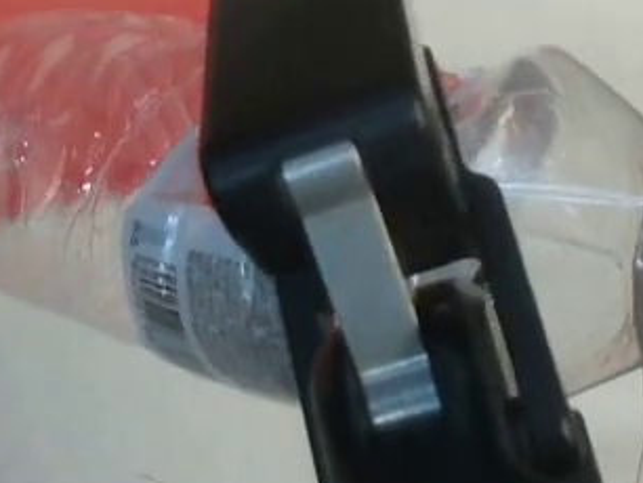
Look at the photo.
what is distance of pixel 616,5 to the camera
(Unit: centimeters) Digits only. 61.0
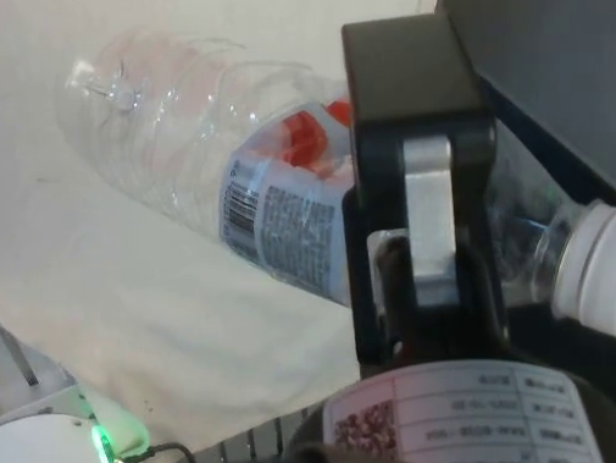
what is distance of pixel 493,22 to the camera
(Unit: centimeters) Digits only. 129.9
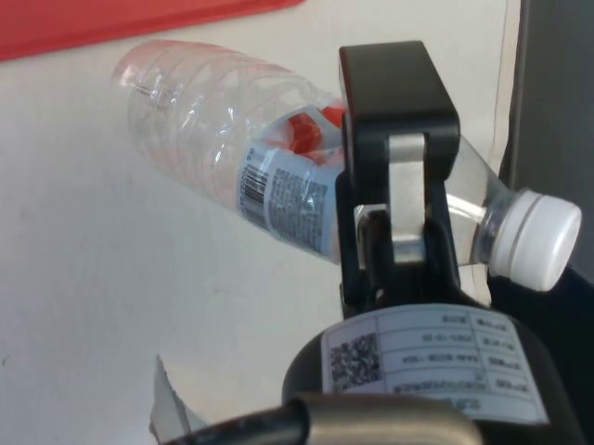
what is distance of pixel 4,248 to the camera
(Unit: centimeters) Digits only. 53.7
